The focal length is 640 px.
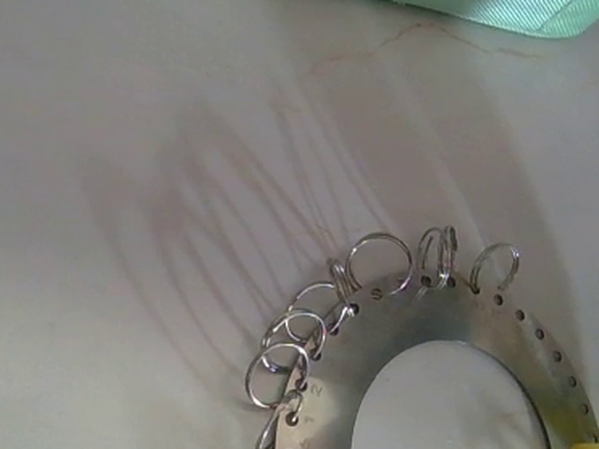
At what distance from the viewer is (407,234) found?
0.24 metres

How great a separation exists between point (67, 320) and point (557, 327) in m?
0.19

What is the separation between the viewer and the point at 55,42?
0.21m

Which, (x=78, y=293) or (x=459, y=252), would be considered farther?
(x=459, y=252)

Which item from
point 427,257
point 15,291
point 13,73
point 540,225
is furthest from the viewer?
point 540,225

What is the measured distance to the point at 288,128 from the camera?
23.7cm

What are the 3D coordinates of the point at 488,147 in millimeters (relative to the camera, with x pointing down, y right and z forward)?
(-33, 80, 277)

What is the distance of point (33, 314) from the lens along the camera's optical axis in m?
0.18

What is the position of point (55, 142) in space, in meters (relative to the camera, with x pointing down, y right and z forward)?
(-0.026, -0.077, 0.198)

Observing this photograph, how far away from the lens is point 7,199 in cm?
18.6

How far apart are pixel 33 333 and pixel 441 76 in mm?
195

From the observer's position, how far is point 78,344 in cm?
18.2

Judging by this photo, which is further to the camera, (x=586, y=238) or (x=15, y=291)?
(x=586, y=238)

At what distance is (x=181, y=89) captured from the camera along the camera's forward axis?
8.78 inches

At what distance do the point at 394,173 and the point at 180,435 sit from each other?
128 mm

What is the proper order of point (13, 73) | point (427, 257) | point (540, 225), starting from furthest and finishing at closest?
1. point (540, 225)
2. point (427, 257)
3. point (13, 73)

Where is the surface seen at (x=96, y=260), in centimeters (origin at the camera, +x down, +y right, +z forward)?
(1.1, -6.3, 19.2)

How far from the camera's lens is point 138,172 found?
8.14 inches

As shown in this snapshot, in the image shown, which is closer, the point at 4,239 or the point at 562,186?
the point at 4,239

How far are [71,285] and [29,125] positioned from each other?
2.09 inches

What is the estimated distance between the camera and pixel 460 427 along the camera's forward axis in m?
0.23

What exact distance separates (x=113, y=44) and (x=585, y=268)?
0.700ft

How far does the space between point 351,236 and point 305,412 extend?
0.215 ft
